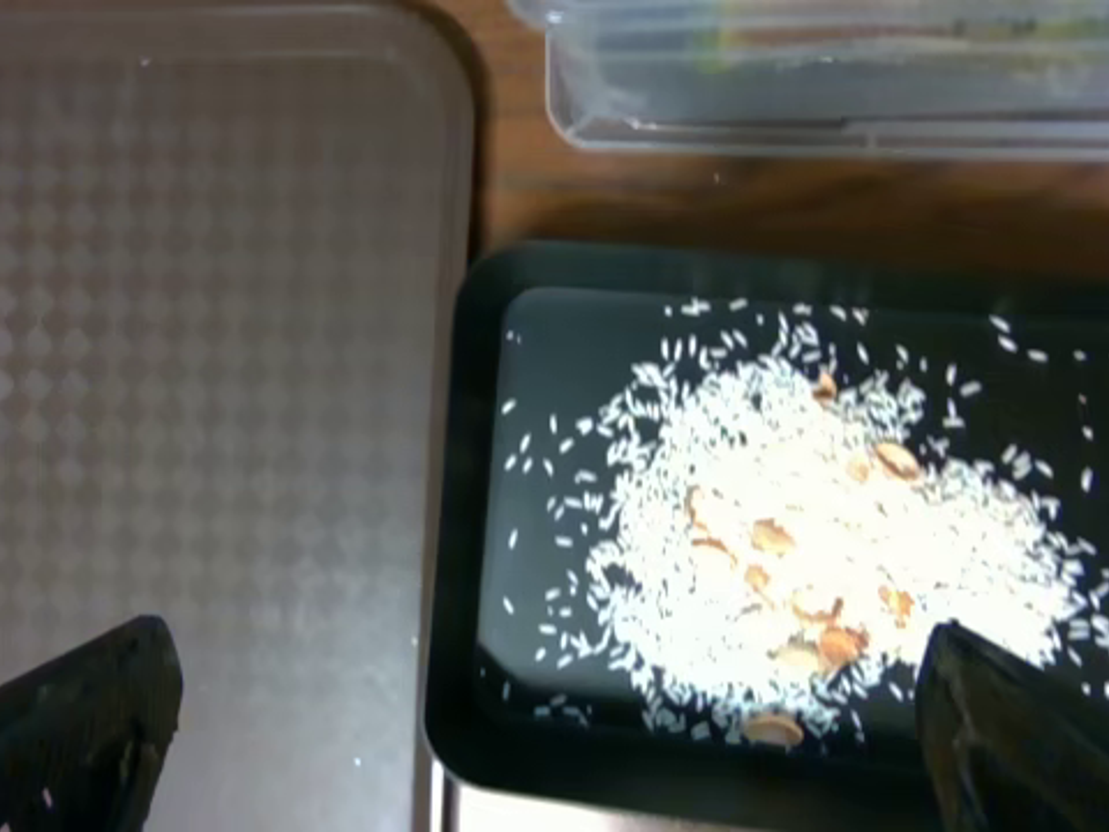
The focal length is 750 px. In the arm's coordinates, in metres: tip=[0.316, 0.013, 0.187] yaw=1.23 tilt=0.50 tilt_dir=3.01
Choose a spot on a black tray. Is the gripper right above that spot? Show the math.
Black tray: pixel (615, 766)
Where the gripper would land: (597, 535)
Offset right in the picture ≈ 0.007 m
Offset up in the picture ≈ -0.083 m
Picture right, in the arm's axes = (cos(yaw), sin(yaw)) = (cos(1.23), sin(1.23)) = (0.334, 0.942)
Picture up, in the arm's axes = (-sin(yaw), cos(yaw)) = (-0.942, 0.334)
Move = offset right × picture right + offset up × picture up = 0.007 × (0.334, 0.942) + (-0.083) × (-0.942, 0.334) = (0.081, -0.021) m
Goal = tip + move = (0.316, 0.013) + (0.081, -0.021) = (0.397, -0.008) m
Length of the move = √(0.081² + (-0.021)²) = 0.084 m
Lined up (within 0.02 m)? 0.084 ≥ 0.02, so no
